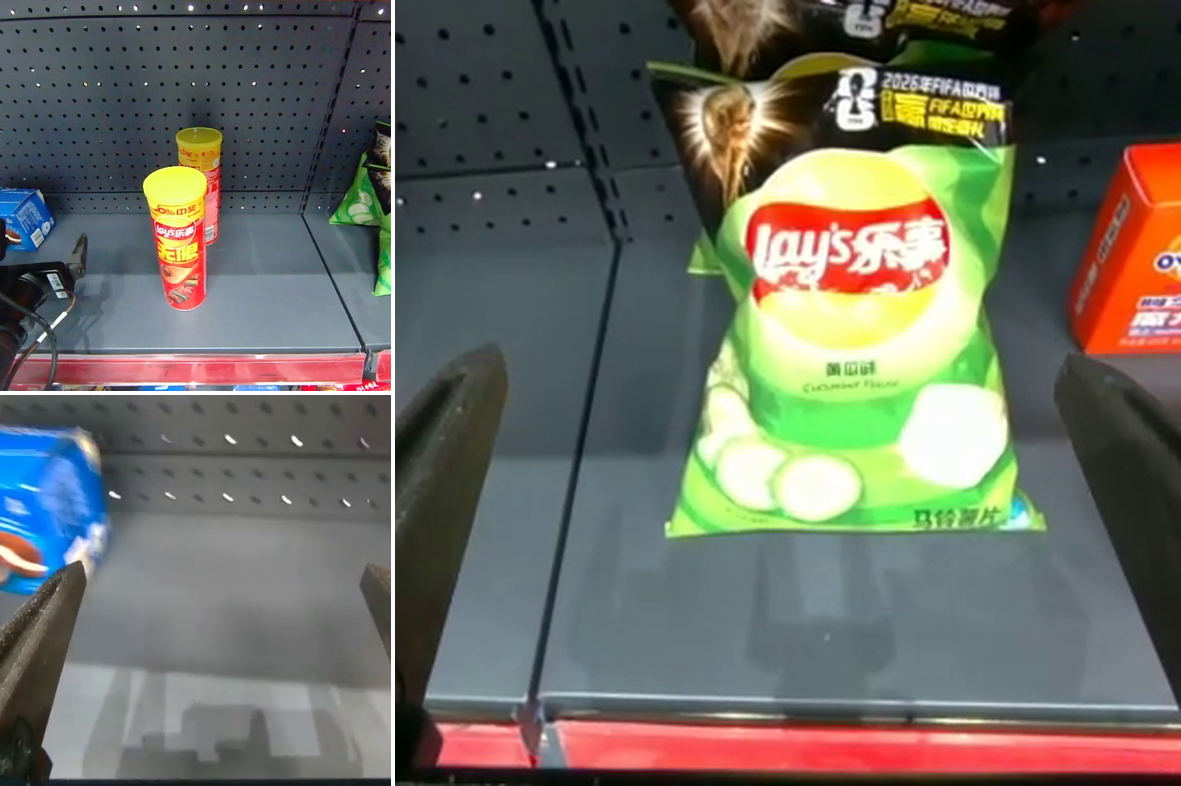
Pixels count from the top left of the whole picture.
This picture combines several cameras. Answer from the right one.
[request] Is the spot at [661, 469] at less than 0.17 m from the camera? Yes or no?
[reply] no
[request] Check whether the distance from the camera to the green chip bag at [854, 331] is below 0.5 m. Yes or no?
[reply] yes
[request] How far does the spot at [524, 66] lie from the point of view of this shot?
[reply] 0.369 m
[request] Depth difference? the spot at [669, 247] vs. the spot at [658, 752].
[reply] 0.152 m
